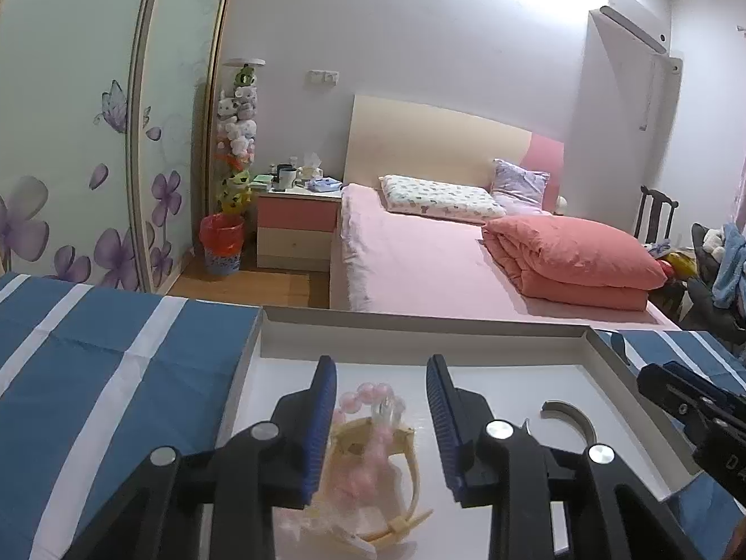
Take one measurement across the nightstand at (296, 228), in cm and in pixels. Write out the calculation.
Physical span: about 46.6 cm
Endpoints: (294, 269), (299, 186)
Apparent span = sqrt((299 - 294)^2 + (269 - 186)^2) = 83 px
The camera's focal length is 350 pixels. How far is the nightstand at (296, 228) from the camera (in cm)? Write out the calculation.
Distance from the camera = focal length * physical span / apparent span = 350 * 46.6 / 83 = 196.5 cm
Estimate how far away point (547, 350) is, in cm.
31.1
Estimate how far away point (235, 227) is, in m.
1.713
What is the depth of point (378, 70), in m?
1.800
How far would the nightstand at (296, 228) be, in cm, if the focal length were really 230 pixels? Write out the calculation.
Distance from the camera = focal length * physical span / apparent span = 230 * 46.6 / 83 = 129.1 cm
